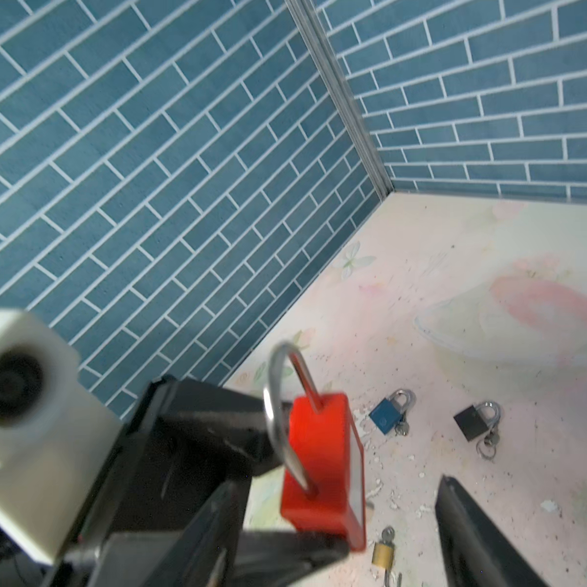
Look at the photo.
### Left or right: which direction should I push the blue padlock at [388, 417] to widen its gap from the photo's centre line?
right

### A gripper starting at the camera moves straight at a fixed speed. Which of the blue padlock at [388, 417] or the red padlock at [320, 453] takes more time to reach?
the blue padlock

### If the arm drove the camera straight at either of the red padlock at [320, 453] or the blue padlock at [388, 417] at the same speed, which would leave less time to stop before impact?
the red padlock

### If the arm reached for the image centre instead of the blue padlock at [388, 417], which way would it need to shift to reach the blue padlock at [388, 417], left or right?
right

